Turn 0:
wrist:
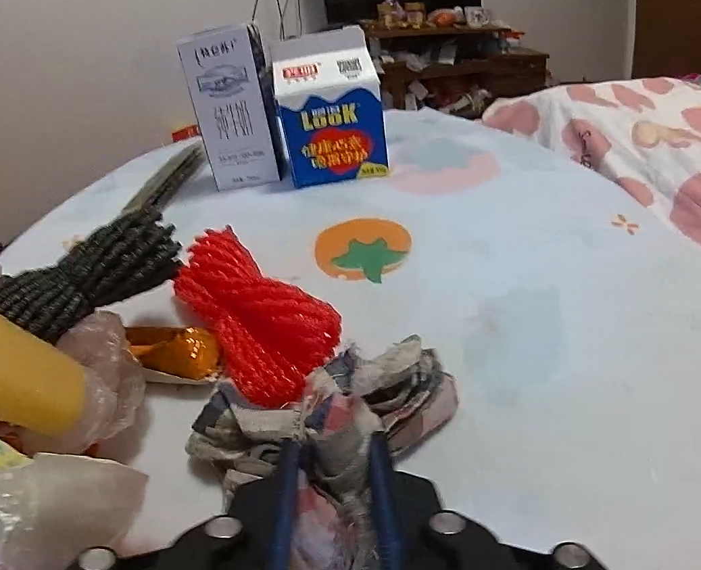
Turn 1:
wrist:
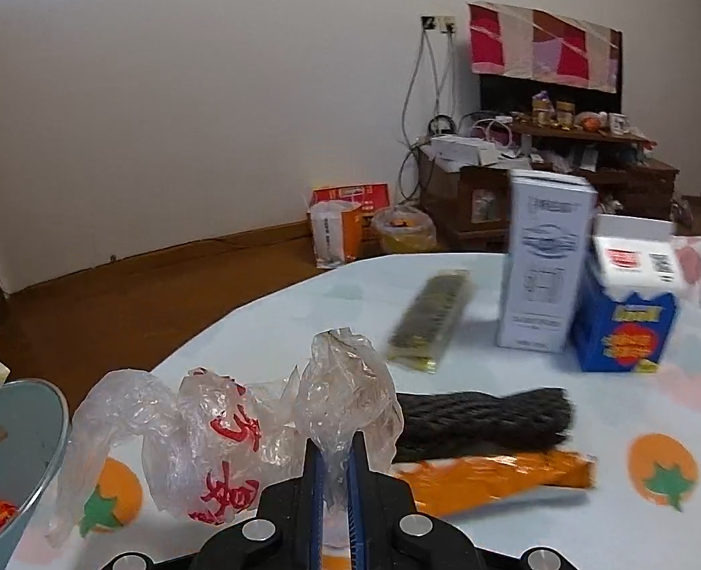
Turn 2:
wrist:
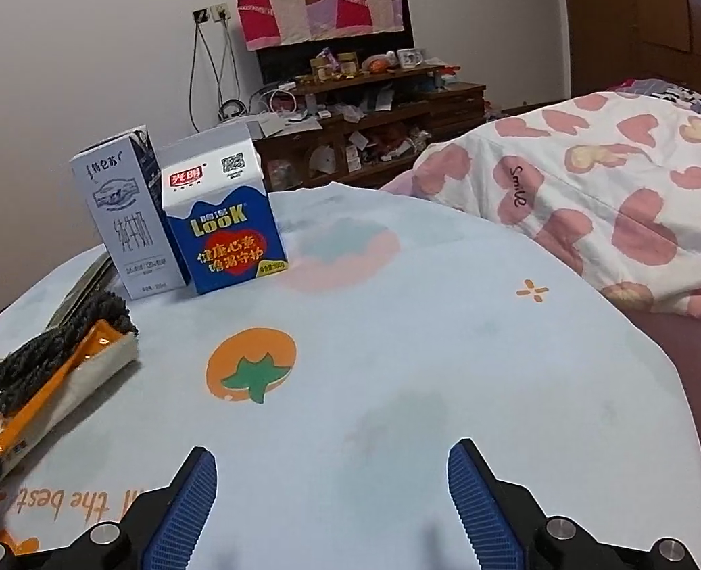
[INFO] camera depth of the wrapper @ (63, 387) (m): 0.194
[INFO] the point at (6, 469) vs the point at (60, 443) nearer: point at (6, 469)
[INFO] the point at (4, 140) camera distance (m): 1.326
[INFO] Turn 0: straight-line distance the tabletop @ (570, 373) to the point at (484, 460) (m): 0.055
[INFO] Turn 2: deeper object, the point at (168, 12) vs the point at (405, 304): point at (168, 12)
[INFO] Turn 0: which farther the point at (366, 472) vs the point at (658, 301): point at (658, 301)
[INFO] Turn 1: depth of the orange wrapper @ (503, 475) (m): 0.189
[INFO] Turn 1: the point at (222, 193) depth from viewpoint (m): 1.950
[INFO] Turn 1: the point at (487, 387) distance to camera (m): 0.271
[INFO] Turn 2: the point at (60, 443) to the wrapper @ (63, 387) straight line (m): 0.037
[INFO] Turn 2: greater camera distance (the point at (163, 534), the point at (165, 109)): point at (165, 109)
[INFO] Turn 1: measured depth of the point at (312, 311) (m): 0.359
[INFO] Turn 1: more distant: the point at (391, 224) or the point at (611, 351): point at (391, 224)
